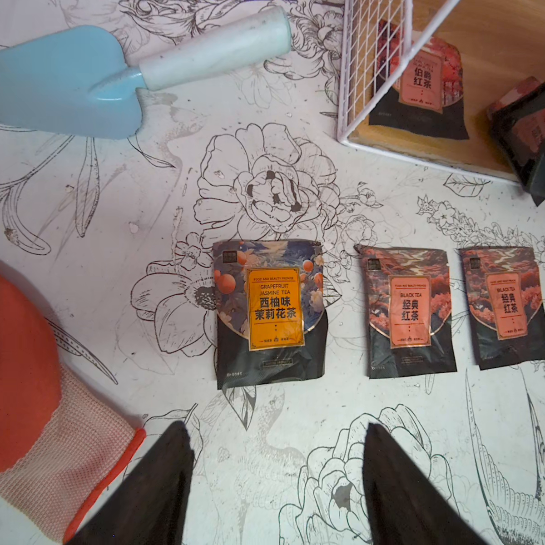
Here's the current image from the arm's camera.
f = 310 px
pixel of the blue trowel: x=55, y=80
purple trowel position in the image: purple trowel not visible
